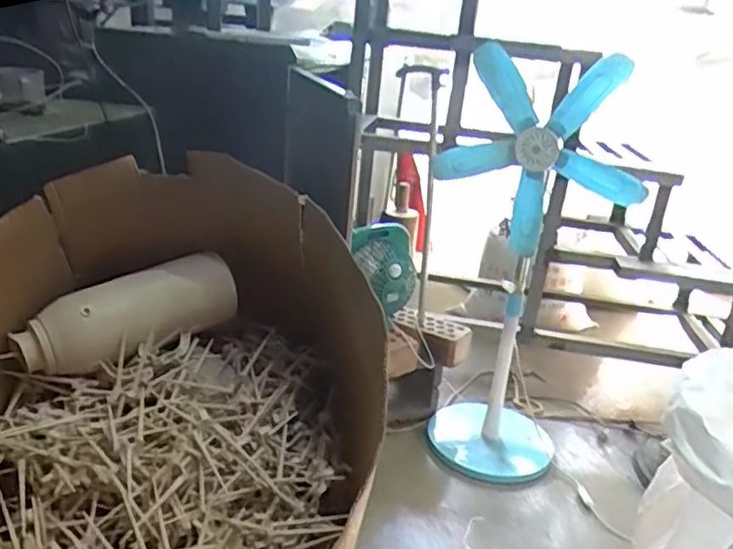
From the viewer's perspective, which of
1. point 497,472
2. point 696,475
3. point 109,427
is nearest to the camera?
point 696,475

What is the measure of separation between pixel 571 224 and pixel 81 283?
177.4 centimetres

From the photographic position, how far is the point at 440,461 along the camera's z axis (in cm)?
185.6

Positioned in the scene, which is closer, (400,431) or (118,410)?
(118,410)

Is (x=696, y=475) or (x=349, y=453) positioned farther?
(x=349, y=453)

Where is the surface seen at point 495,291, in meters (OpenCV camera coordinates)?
(0.509, 0.069, 2.582)

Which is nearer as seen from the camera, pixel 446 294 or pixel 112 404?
pixel 112 404

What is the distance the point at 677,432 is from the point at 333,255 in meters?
0.60

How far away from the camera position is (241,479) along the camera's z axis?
937 mm

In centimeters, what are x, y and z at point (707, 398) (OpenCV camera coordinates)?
(37.5, 13.6, 71.9)

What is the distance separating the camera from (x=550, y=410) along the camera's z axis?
2024 millimetres

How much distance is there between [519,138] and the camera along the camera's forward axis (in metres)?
1.48

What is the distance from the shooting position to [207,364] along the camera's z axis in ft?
3.84

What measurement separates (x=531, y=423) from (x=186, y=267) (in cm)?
113.7

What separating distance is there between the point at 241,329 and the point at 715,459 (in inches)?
35.08

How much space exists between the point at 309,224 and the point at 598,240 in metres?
1.74

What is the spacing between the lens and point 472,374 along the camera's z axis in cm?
212.8

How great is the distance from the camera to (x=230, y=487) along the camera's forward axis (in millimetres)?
931

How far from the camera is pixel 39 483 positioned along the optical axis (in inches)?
37.25

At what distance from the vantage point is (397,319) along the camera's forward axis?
188.2 centimetres

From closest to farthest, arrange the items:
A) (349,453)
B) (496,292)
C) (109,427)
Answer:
(109,427)
(349,453)
(496,292)

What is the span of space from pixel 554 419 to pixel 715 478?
1.31m

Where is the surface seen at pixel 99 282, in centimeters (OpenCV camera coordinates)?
(-45.6, 1.4, 111.6)
